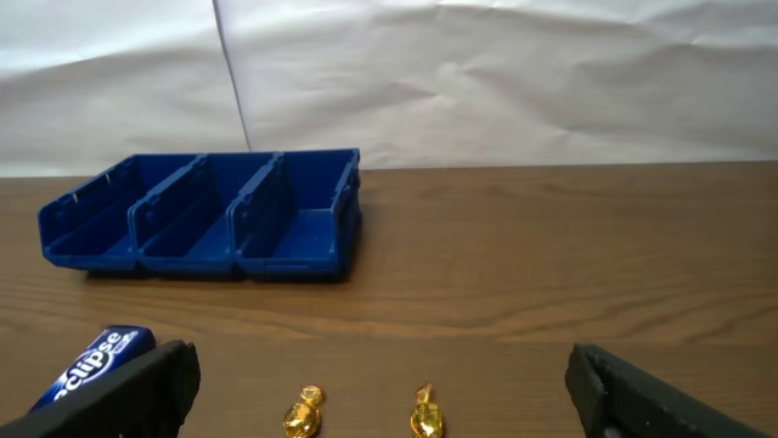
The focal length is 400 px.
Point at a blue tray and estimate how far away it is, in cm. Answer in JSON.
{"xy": [182, 213], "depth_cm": 43.4}
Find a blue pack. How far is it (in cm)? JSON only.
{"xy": [123, 342], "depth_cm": 30.0}
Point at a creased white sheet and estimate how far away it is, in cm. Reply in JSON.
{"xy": [117, 90], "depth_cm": 58.9}
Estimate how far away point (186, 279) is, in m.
0.402
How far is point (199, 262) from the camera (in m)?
0.375
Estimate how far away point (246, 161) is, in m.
0.486
